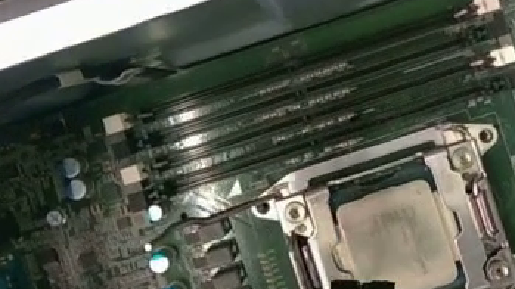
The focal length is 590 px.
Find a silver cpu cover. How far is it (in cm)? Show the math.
Location: (400, 211)
Endpoints: (296, 268), (496, 206)
Size in the image = √((496 - 296)² + (268 - 206)²) = 209 px
Actual size ≈ 8.2 cm
Distance from the camera = focal length × actual size / size in the image = 590 × 8.2 / 209 = 23.1 cm
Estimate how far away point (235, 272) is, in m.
0.231
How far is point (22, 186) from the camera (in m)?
0.237
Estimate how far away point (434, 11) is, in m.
0.234
